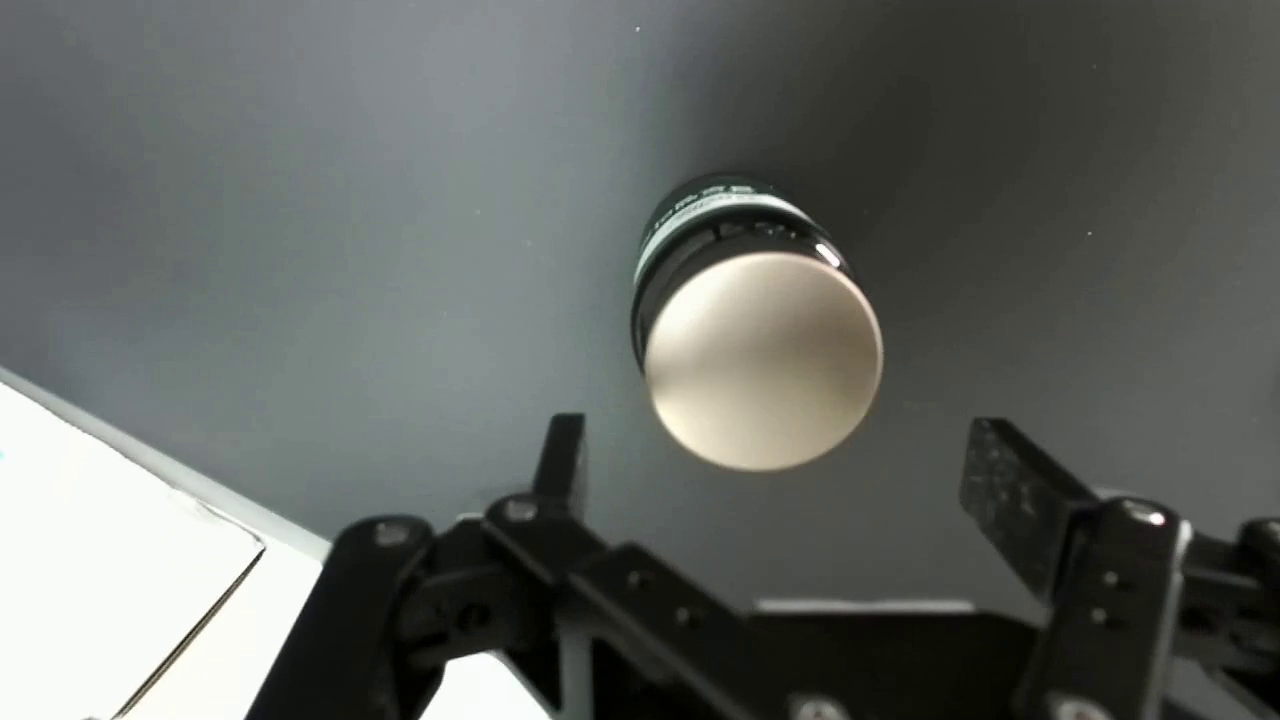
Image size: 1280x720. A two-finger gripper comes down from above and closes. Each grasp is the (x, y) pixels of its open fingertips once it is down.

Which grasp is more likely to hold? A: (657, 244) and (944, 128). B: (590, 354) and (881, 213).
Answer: B

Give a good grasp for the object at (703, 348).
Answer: [[614, 369], [887, 273]]

